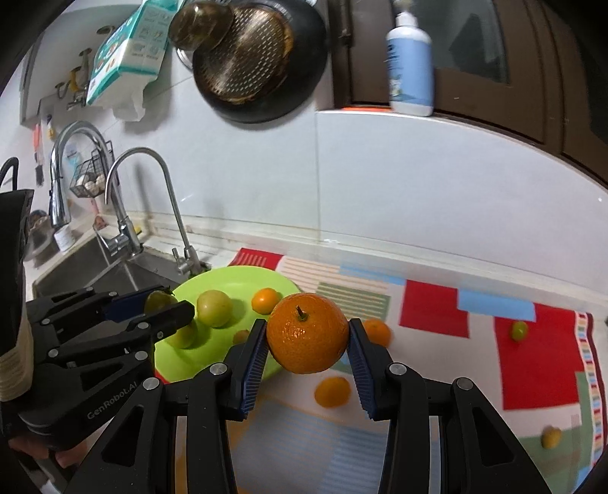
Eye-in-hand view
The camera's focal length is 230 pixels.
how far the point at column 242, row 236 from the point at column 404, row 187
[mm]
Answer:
296mm
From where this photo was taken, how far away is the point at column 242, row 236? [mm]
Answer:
429mm
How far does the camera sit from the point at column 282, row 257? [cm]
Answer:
39cm
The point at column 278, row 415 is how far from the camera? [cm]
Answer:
19cm
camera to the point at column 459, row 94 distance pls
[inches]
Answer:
9in
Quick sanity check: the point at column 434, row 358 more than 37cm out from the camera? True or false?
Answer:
false
